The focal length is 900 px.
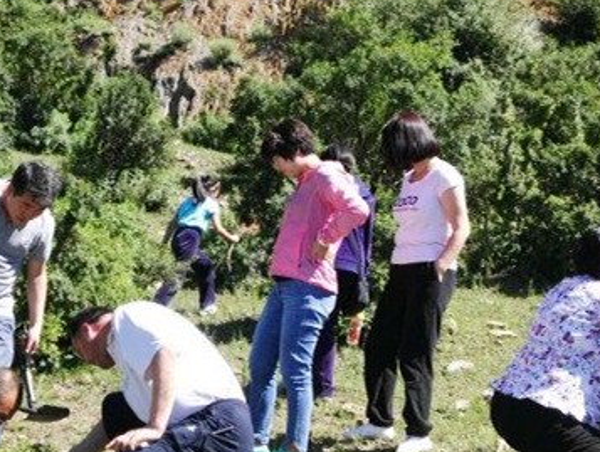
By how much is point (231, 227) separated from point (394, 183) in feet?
7.45

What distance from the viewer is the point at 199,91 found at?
2295 centimetres

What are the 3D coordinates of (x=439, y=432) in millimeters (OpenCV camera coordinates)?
(949, 1413, 6239)

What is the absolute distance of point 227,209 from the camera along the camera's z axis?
1220 centimetres

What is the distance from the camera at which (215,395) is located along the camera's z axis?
4.29 metres

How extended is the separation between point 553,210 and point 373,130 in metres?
2.83

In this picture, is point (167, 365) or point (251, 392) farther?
point (251, 392)

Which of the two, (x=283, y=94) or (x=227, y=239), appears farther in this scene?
(x=283, y=94)

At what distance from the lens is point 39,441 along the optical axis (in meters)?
6.34

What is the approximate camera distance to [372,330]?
18.3 feet

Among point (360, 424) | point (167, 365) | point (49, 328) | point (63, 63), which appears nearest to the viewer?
point (167, 365)

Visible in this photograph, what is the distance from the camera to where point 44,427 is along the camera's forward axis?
6.73 meters

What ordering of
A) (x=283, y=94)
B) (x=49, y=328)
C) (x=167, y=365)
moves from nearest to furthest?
(x=167, y=365), (x=49, y=328), (x=283, y=94)

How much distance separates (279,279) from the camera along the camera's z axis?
5.23 m

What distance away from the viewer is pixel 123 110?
1866cm

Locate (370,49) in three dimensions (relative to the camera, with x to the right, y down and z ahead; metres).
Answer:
(0.98, -2.47, 12.55)

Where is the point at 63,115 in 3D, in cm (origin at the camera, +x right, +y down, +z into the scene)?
(-570, -267, 2125)

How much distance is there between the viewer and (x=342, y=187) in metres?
5.16

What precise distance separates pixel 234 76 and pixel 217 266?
12.9 metres

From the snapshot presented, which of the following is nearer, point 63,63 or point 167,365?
point 167,365

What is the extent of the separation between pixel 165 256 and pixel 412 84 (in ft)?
14.6

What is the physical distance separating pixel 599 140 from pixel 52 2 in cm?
1753

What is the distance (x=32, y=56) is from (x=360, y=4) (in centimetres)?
820
